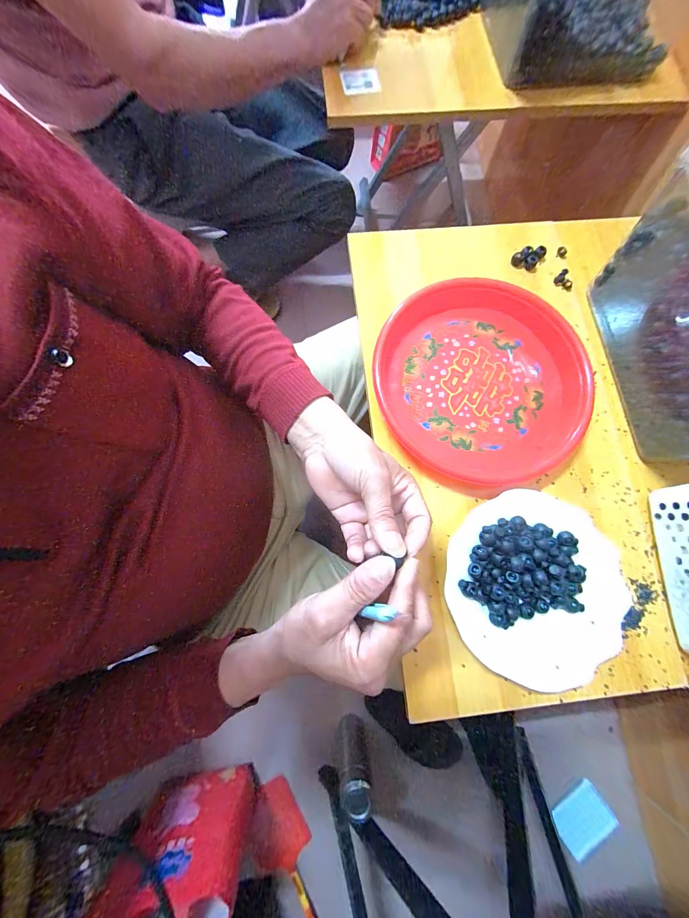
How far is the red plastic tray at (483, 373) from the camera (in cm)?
36.3
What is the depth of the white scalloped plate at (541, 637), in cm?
31.5
